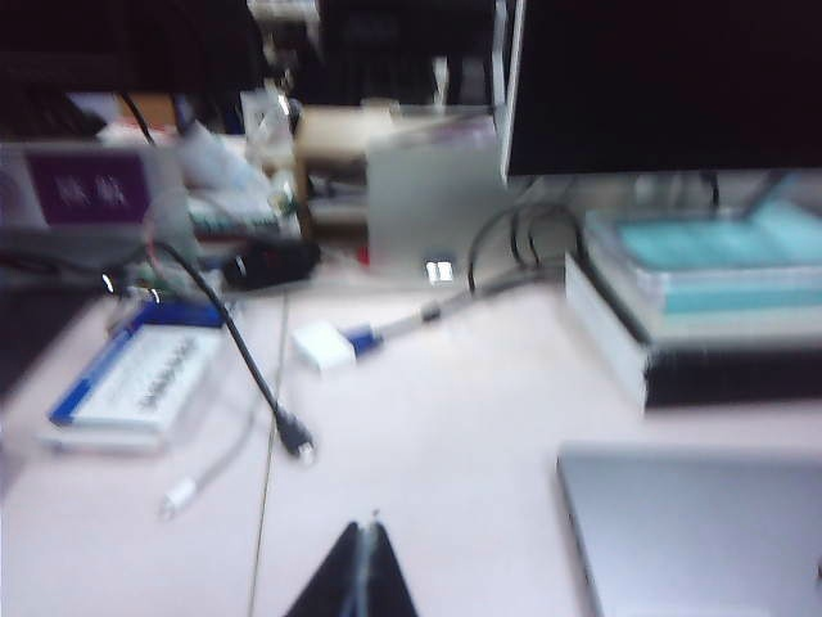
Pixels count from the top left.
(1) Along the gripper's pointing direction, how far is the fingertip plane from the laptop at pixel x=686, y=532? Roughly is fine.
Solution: 21 cm
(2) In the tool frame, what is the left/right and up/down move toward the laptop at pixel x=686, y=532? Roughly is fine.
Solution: 18 cm right / 24 cm down
